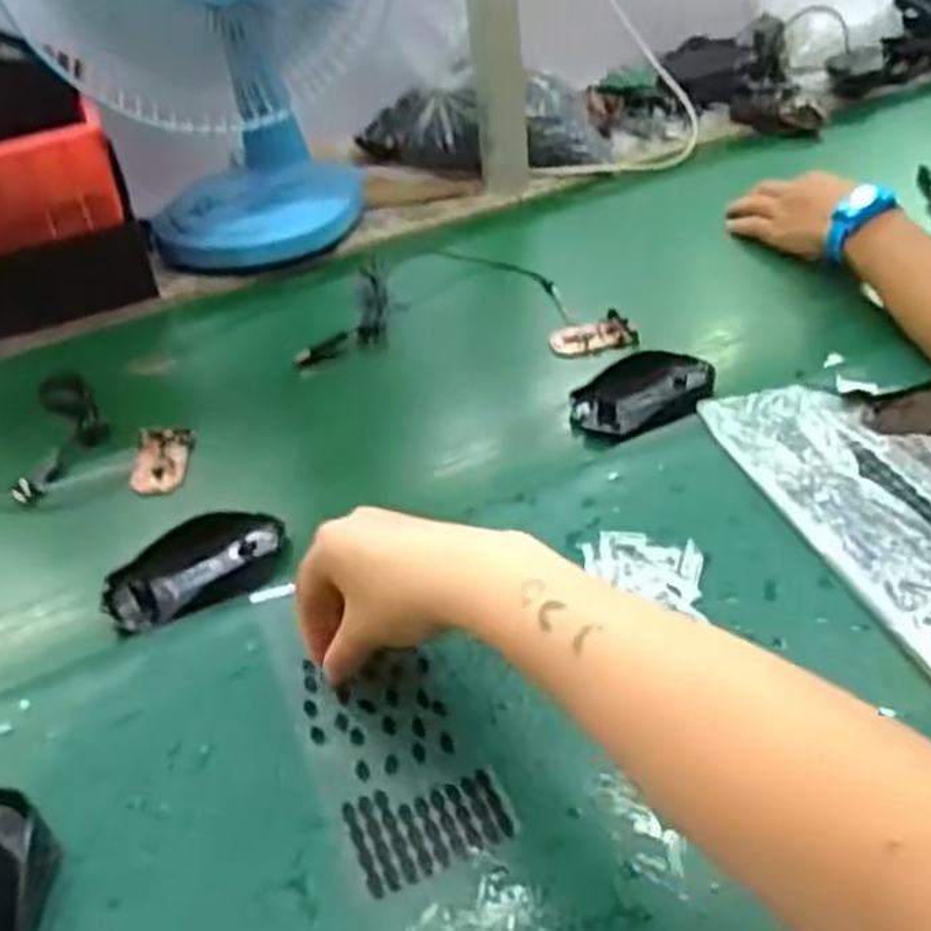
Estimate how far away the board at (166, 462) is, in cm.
67.0
